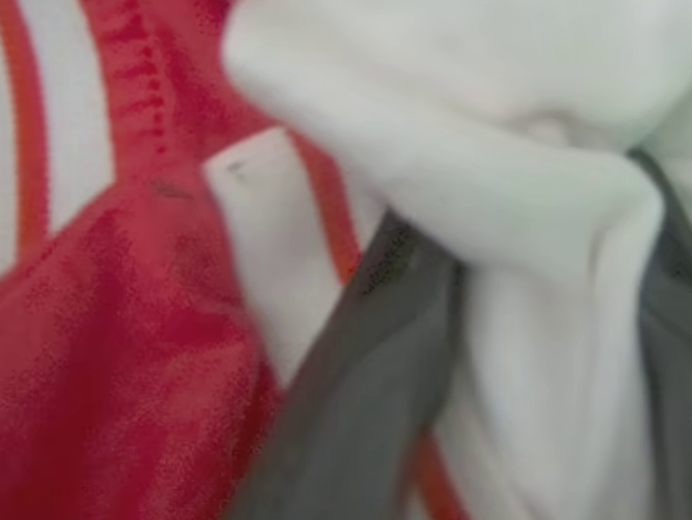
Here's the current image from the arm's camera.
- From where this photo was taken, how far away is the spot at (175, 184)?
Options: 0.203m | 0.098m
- 0.098m
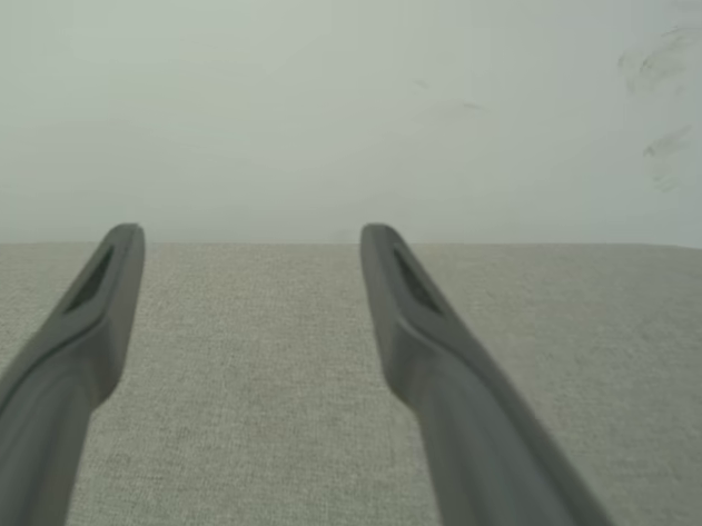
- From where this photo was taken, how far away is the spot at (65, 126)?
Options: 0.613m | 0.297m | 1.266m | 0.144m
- 0.613m
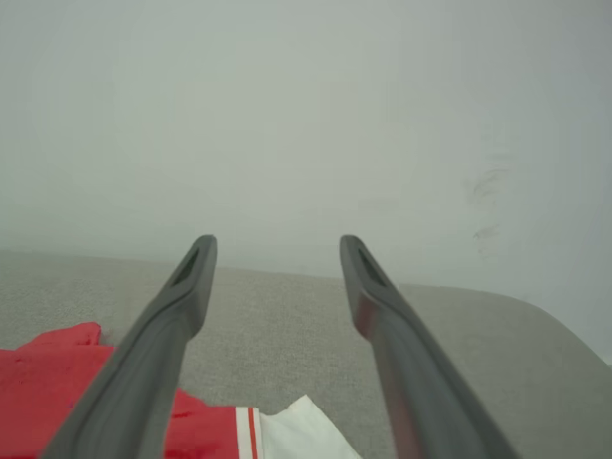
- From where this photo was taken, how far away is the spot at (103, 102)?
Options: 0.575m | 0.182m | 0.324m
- 0.575m
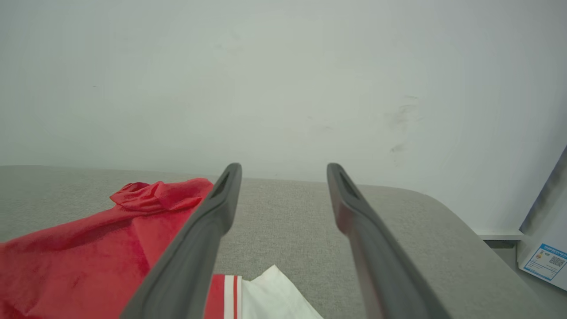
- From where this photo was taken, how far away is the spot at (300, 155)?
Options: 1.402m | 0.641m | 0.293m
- 0.641m
